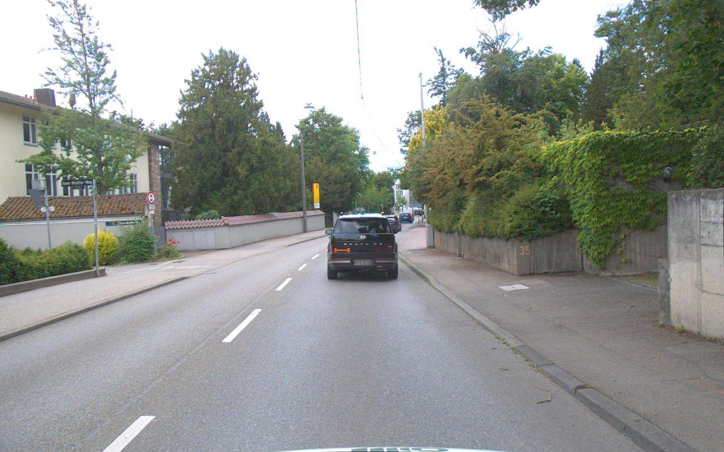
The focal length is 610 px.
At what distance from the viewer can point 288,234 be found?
5191 cm

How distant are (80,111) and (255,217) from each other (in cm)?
1290

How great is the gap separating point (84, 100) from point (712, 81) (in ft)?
114

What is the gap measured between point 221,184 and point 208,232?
975 centimetres

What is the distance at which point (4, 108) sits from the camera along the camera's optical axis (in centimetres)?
3369

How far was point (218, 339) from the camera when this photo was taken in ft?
26.1

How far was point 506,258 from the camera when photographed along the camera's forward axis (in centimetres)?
1552

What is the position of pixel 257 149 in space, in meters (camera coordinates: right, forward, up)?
(-7.86, 43.46, 4.97)

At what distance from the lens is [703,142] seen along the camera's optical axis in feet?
24.1

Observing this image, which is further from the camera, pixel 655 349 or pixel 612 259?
pixel 612 259

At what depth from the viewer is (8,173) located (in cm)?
3378

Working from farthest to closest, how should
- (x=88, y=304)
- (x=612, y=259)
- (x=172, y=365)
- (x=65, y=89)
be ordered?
(x=65, y=89)
(x=612, y=259)
(x=88, y=304)
(x=172, y=365)

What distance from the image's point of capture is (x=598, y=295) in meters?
10.5

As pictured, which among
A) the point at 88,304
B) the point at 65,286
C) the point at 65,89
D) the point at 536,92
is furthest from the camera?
the point at 536,92

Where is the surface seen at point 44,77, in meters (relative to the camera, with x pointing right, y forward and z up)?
(-18.59, 35.01, 7.93)

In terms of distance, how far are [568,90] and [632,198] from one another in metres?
59.3

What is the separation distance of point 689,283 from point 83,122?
35.9 meters

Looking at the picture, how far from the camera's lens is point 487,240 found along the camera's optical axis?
17.5 metres

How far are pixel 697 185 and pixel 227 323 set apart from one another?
21.6 ft

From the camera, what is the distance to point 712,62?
8.35m

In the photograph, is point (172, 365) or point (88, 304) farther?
point (88, 304)

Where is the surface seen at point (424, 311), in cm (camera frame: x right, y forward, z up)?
(97, 1041, -146)
